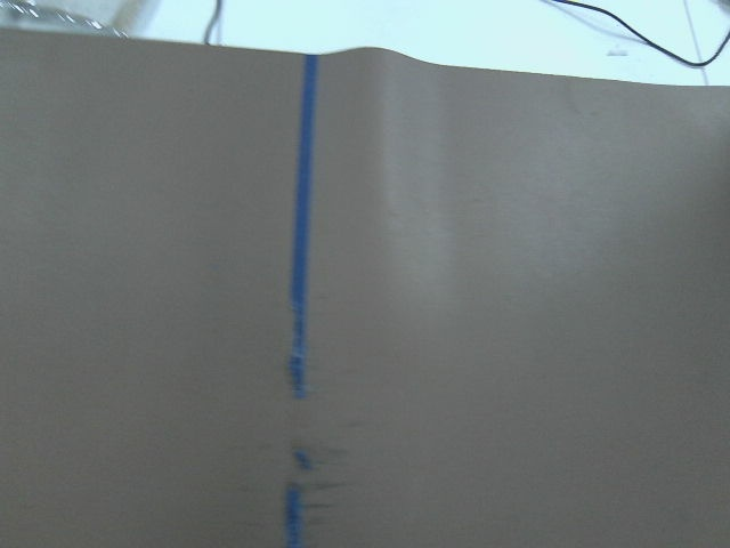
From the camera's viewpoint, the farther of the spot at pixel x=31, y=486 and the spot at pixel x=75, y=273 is the spot at pixel x=75, y=273.
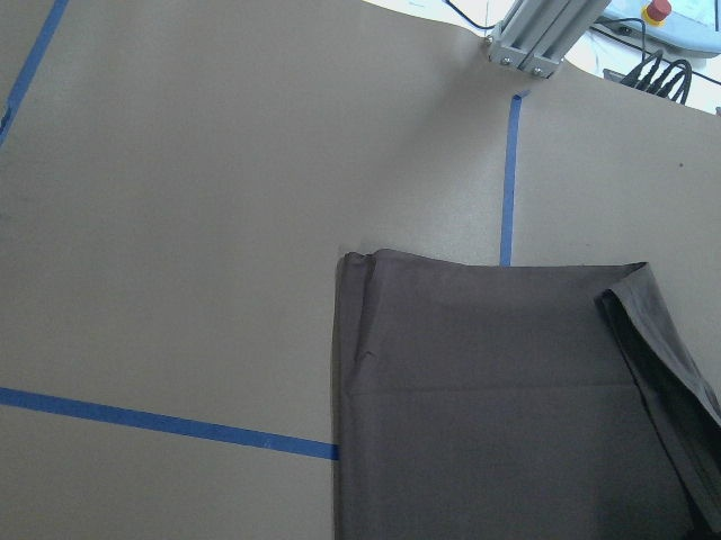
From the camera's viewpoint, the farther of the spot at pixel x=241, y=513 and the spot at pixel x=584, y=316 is the spot at pixel x=584, y=316.
